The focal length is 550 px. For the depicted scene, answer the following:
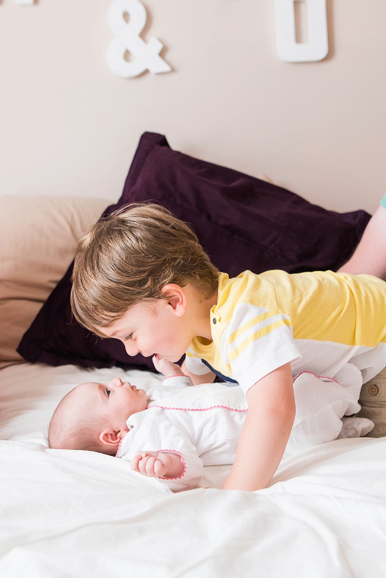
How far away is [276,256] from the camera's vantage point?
1515 mm

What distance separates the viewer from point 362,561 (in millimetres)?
669

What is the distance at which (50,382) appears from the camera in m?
1.48

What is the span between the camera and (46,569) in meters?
0.65

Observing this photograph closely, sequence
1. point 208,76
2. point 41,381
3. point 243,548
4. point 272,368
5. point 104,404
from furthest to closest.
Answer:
point 208,76
point 41,381
point 104,404
point 272,368
point 243,548

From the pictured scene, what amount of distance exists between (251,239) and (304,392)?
56 cm

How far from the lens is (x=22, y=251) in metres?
1.64

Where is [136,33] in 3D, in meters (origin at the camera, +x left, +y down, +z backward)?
(0.19, -0.84, -1.83)

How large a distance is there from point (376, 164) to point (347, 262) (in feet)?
2.00

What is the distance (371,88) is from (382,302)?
1014 mm

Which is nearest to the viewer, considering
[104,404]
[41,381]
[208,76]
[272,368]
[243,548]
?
[243,548]

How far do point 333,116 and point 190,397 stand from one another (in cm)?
121

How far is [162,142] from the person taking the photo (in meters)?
1.71

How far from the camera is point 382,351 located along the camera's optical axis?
1172 millimetres

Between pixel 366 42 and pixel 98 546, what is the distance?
1757 mm

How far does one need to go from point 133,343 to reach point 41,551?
47 cm

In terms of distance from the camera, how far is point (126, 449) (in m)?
1.13

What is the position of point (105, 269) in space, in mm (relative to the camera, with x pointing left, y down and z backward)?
(161, -36, -1021)

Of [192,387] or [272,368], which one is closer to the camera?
[272,368]

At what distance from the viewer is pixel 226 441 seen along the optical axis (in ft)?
3.57

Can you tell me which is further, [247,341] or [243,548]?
[247,341]

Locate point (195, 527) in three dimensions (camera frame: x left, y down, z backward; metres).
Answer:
(0.00, 0.32, -0.74)

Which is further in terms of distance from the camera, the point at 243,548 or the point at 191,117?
the point at 191,117
